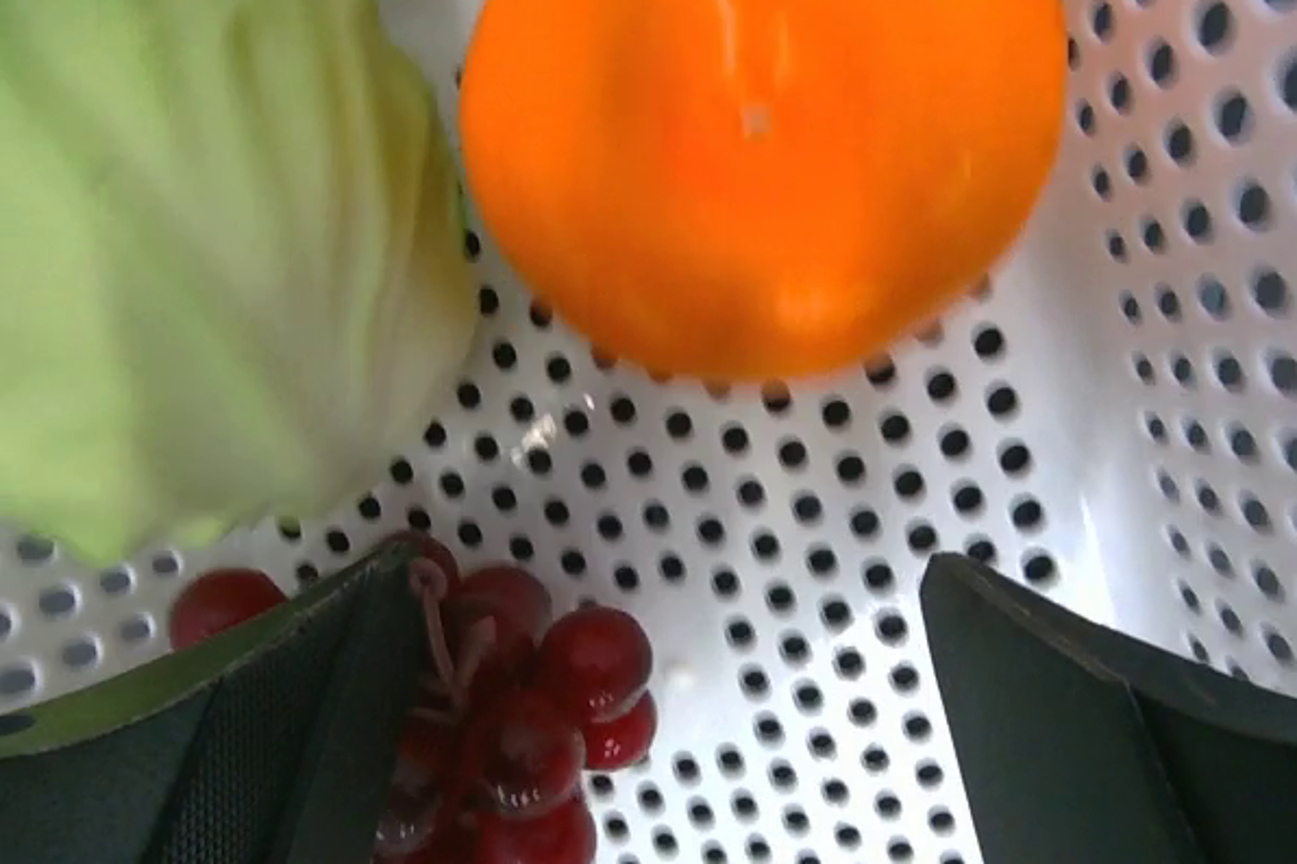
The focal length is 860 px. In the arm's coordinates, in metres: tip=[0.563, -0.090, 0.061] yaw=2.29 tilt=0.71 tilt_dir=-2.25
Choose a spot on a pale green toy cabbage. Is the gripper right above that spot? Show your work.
Pale green toy cabbage: pixel (203, 247)
Going straight down, the gripper lands at: (700, 525)
Gap right in the picture ≈ -0.052 m
Gap up in the picture ≈ 0.053 m
Picture right, in the arm's axes = (cos(yaw), sin(yaw)) = (cos(2.29), sin(2.29)) = (-0.659, 0.752)
Picture up, in the arm's axes = (-sin(yaw), cos(yaw)) = (-0.752, -0.659)
Move = gap right · picture right + gap up · picture up = -0.052 · (-0.659, 0.752) + 0.053 · (-0.752, -0.659) = (-0.006, -0.074) m
Target = tip + move = (0.563, -0.090) + (-0.006, -0.074) = (0.557, -0.164) m
Distance to move = √((-0.006)² + (-0.074)²) = 0.074 m
Lined up (within 0.02 m)? 0.074 ≥ 0.02, so no
